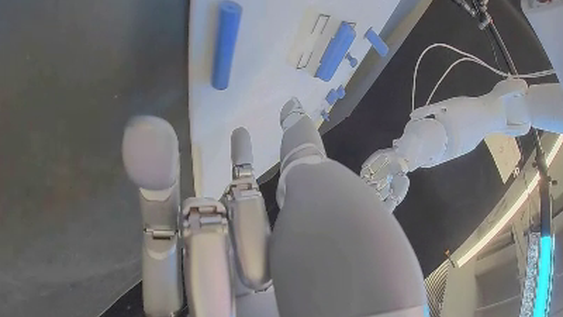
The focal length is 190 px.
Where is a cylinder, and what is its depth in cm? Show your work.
Position in the image: (224, 44)
Opposite edges: (222, 90), (230, 0)
Size in the image = sqrt((230 - 222)^2 + (90 - 0)^2) = 90 px
Physical size ≈ 4.9 cm
Depth = focal length * physical size / size in the image = 190 * 4.9 / 90 = 10.3 cm
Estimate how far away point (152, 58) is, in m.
0.088
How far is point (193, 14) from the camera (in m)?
0.085
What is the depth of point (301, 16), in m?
0.146
